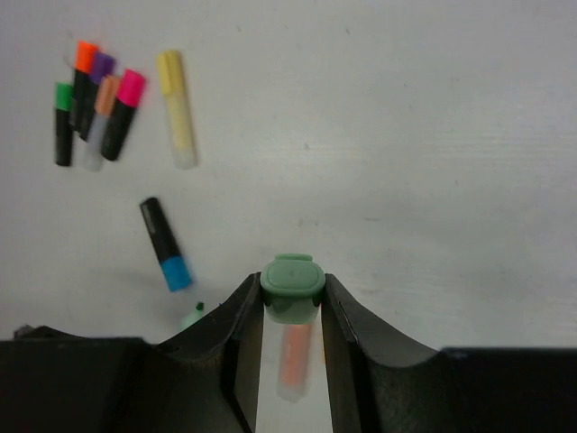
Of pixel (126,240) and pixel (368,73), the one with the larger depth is pixel (126,240).
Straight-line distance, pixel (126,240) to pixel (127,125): 13.4 centimetres.
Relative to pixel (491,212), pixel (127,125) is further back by 16.1 centimetres.
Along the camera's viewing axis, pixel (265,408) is 34.8 centimetres out.
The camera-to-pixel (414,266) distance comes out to 26.5 centimetres.
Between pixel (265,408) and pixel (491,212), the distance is 27.3 centimetres.
